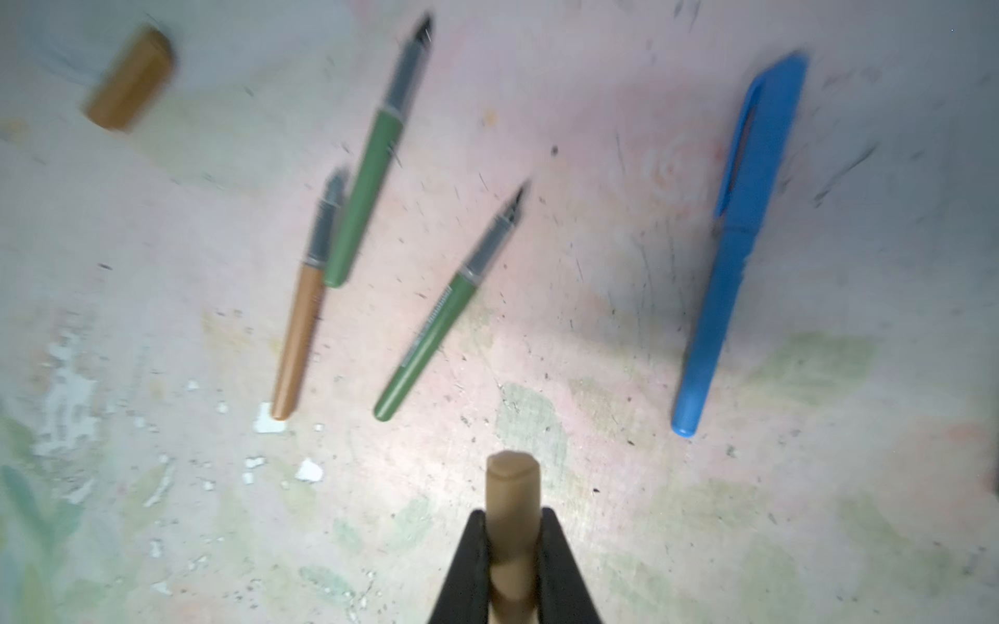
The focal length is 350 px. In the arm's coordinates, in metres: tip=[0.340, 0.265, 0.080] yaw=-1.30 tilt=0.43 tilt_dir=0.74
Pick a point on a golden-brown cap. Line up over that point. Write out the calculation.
Golden-brown cap: pixel (512, 485)
Where the gripper would land: (506, 523)
Error right in the image ≈ 0.003 m
Error up in the image ≈ 0.016 m
Image right, in the arm's axes = (cos(yaw), sin(yaw)) = (cos(-1.30), sin(-1.30)) = (0.267, -0.964)
Image up, in the arm's axes = (-sin(yaw), cos(yaw)) = (0.964, 0.267)
Move = error right * image right + error up * image up = 0.003 * (0.267, -0.964) + 0.016 * (0.964, 0.267) = (0.016, 0.001) m
Target = tip + move = (0.340, 0.265) + (0.016, 0.001) = (0.356, 0.266) m
Distance to move = sqrt(0.016^2 + 0.001^2) = 0.016 m
Lined up before the move (within 0.02 m)? 0.016 < 0.02, so yes
